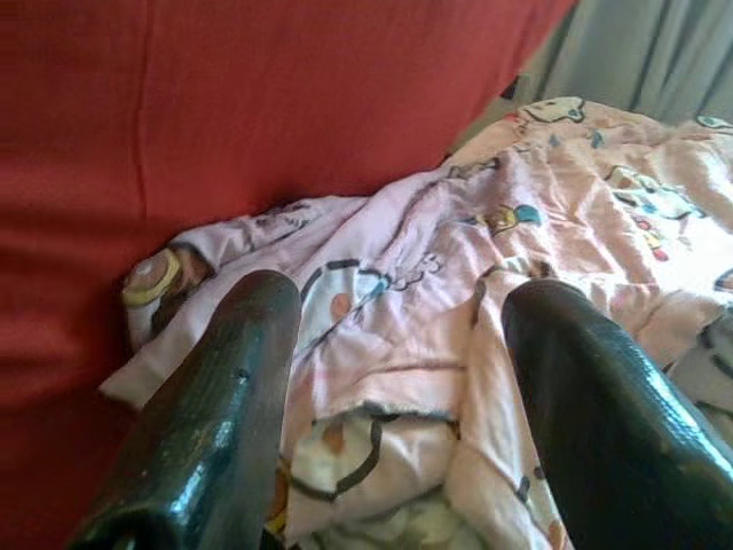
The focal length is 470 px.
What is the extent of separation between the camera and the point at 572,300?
8.7 centimetres

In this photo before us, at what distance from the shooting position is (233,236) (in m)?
0.49

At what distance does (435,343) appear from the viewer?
0.47m

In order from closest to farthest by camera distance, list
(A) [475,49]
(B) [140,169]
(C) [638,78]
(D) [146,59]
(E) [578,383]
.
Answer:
(E) [578,383] → (D) [146,59] → (B) [140,169] → (A) [475,49] → (C) [638,78]

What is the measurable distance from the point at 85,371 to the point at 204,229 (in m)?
0.17

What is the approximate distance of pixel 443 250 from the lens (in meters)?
0.66

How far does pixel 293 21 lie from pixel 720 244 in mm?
816

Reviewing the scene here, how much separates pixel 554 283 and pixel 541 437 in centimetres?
3.1

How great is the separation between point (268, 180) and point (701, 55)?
53.23 inches

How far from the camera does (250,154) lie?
0.44m

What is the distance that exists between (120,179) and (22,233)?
73 millimetres

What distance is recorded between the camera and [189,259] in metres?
0.45

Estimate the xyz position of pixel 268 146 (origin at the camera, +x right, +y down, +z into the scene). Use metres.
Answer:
(-0.099, -0.127, 0.454)

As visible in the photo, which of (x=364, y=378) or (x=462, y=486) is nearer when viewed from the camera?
(x=462, y=486)

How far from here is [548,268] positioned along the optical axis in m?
0.55

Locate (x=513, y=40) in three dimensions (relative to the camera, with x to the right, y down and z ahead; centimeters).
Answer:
(20.6, -33.3, 64.8)

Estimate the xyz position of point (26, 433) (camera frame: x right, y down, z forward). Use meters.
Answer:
(-0.310, 0.144, 0.415)

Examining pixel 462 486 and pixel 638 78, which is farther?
pixel 638 78

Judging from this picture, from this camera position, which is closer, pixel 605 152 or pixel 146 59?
pixel 146 59

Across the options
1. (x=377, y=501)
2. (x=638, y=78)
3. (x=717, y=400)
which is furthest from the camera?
(x=638, y=78)

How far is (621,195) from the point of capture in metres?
0.88

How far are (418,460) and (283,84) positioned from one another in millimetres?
344

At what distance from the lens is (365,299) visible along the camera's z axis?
53.6 cm
